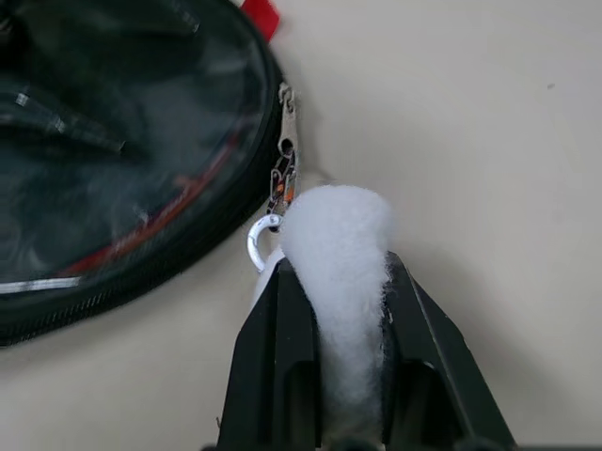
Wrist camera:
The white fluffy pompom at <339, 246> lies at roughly 2.8in from the camera.
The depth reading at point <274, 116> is 5.4in.
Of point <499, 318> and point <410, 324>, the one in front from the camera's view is point <410, 324>.
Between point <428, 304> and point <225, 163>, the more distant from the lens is point <225, 163>.
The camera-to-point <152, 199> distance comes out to 4.8in.
